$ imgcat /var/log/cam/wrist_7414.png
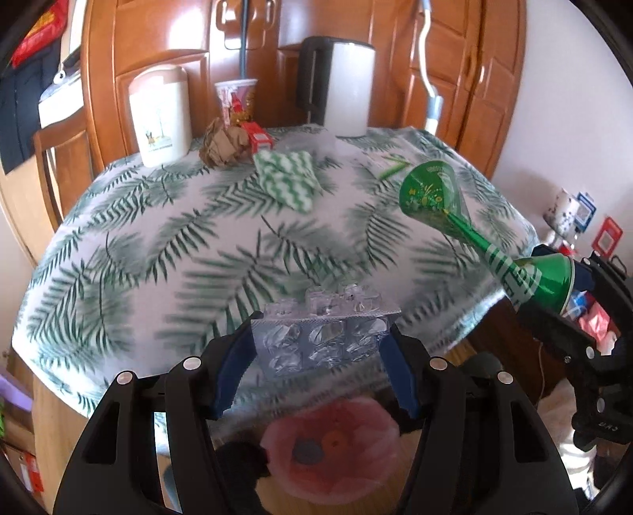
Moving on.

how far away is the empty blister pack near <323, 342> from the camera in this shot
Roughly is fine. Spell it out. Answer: four inches
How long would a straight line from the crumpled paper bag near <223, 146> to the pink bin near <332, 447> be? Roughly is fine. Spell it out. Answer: thirty-two inches
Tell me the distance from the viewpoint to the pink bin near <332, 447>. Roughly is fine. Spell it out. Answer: twenty-three inches
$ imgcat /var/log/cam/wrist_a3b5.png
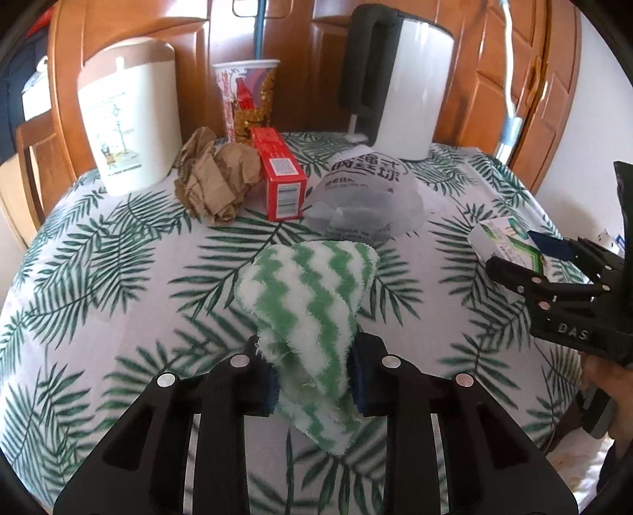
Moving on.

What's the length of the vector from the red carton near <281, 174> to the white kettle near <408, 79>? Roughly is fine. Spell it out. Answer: nine inches
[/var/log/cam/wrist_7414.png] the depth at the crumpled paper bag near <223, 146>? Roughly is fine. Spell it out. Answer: twelve inches
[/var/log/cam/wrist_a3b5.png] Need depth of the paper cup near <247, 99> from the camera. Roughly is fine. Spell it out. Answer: ten inches
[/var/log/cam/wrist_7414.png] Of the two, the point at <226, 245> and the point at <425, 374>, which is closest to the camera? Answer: the point at <425, 374>
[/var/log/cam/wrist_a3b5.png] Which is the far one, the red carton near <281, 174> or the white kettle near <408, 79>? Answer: the white kettle
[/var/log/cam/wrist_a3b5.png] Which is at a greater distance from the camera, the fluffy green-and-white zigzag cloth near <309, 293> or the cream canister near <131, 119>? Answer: the cream canister
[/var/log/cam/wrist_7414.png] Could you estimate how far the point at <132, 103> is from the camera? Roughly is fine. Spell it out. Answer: ten inches
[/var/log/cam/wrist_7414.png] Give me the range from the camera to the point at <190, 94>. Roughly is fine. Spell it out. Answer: sixteen inches
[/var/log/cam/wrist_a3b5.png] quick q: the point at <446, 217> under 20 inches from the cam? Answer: yep
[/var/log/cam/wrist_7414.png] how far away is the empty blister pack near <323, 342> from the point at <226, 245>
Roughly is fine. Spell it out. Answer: six inches
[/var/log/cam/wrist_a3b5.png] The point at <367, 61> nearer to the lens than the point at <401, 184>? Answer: nope
